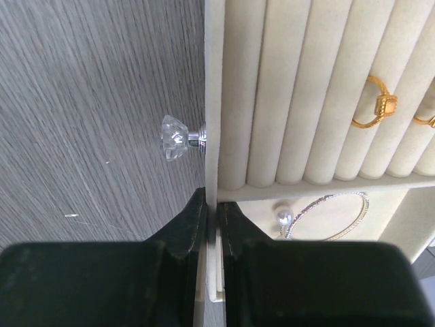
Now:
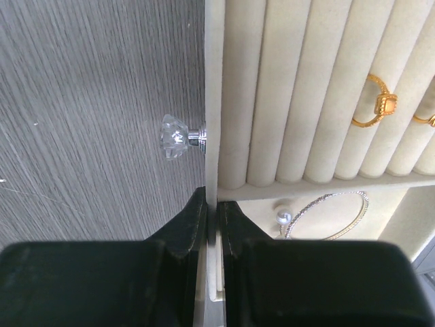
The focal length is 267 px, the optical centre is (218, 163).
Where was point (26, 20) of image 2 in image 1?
[105, 70]
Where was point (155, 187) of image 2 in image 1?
hidden
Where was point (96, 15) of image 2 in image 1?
[169, 57]
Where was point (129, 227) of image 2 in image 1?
hidden
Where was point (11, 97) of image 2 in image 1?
[87, 140]
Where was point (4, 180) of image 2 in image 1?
[76, 214]
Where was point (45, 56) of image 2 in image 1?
[120, 100]
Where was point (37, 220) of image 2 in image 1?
hidden
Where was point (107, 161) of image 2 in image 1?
[171, 189]
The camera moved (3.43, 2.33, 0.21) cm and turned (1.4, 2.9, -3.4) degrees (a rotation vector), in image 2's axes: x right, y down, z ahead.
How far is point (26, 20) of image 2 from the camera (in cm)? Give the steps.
Match in image 1: (105, 70)
Lens distortion: small
With the camera's turn undone = (105, 70) rotated by (-1.4, -2.9, 3.4) degrees = (95, 68)
Shift in x = 95 - 26 = 69 px
Pixels from centre = 95 - 218 = -123 px
Depth = (focal length * move right - pixels from centre * move ahead) / shift = (267 * 3.43 - (-123) * 0.21) / 69 = (915.81 - (-25.83)) / 69 = 941.64 / 69 = 13.6 cm
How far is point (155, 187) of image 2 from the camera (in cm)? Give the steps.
Match in image 1: hidden, so can't triangulate
Depth by eye: about 21.9 cm
